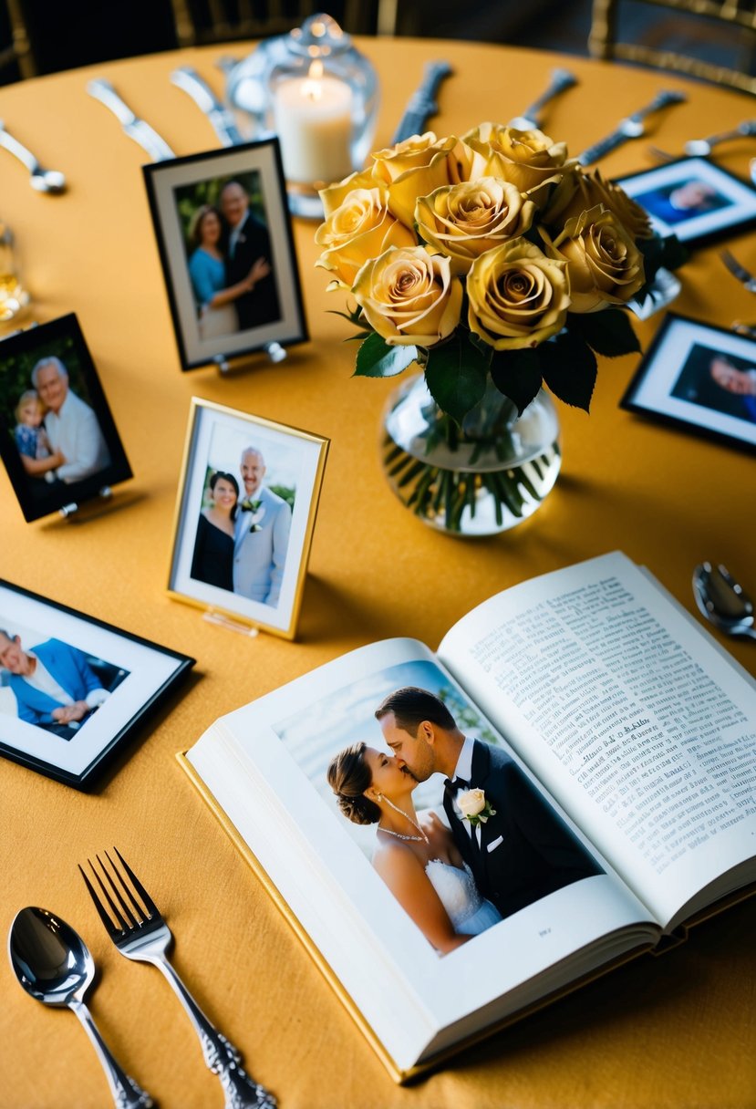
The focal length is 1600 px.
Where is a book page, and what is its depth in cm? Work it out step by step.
Position in the image: (346, 878)
Edges: (243, 709), (525, 1001)
Span in the image = √((525 − 243)² + (1001 − 709)²) = 406 px
Actual span ≈ 23.6 cm
Depth = focal length × actual span ÷ span in the image = 1600 × 23.6 ÷ 406 = 93.0 cm
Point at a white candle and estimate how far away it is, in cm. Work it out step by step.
Position in the image: (314, 128)
Edges: (313, 62), (318, 182)
Span in the image = √((318 − 313)² + (182 − 62)²) = 120 px
Actual span ≈ 10.2 cm
Depth = focal length × actual span ÷ span in the image = 1600 × 10.2 ÷ 120 = 136.0 cm
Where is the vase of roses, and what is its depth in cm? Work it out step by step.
Position in the image: (484, 309)
Edges: (471, 533), (498, 127)
Span in the image = √((498 − 471)² + (533 − 127)²) = 407 px
Actual span ≈ 25.1 cm
Depth = focal length × actual span ÷ span in the image = 1600 × 25.1 ÷ 407 = 98.7 cm
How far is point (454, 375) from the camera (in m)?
0.989
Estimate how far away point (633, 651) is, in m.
1.035
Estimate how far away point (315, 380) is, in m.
1.266
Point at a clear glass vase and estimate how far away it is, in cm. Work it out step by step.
Position in the image: (469, 458)
Edges: (380, 445), (558, 471)
Span in the image = √((558 − 380)² + (471 − 445)²) = 180 px
Actual span ≈ 12.6 cm
Depth = focal length × actual span ÷ span in the image = 1600 × 12.6 ÷ 180 = 112.0 cm
